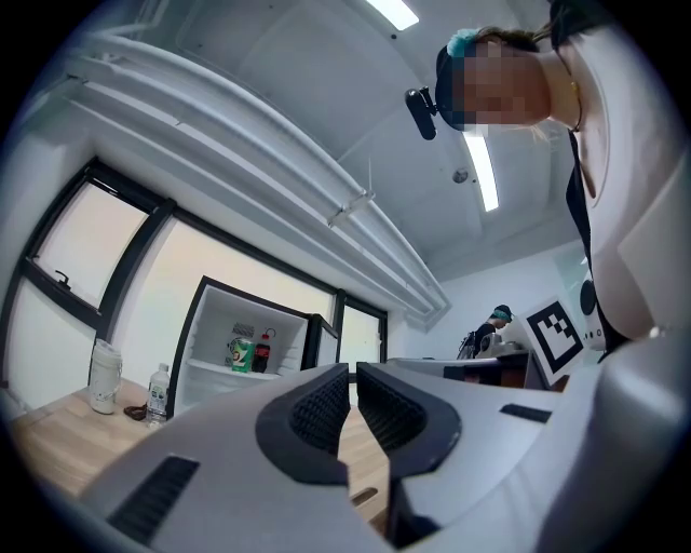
> Guess how far pixel column 349, row 291 is from the lens. (Unit: m)
1.76 m
> which one closer to camera, the strip light at pixel column 479, row 174 or pixel column 203, row 287?
Pixel column 203, row 287
> Quick one: depth of pixel column 216, row 354? (Unit: m)
0.49 m
